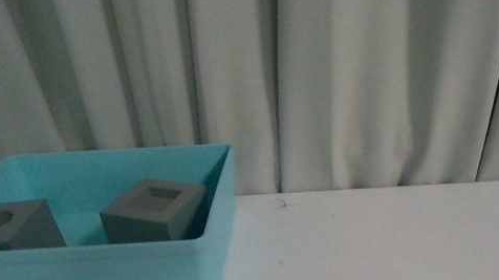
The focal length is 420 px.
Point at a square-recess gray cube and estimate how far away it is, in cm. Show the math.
Pixel: (158, 210)
Edges: (100, 213), (199, 207)
Size in pixels = √((199 − 100)² + (213 − 207)²) = 99 px
Real size ≈ 11.2 cm
Depth = focal length × real size ÷ size in pixels = 420 × 11.2 ÷ 99 = 47.5 cm
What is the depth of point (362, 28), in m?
0.549
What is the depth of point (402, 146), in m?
0.667
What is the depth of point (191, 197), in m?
0.508
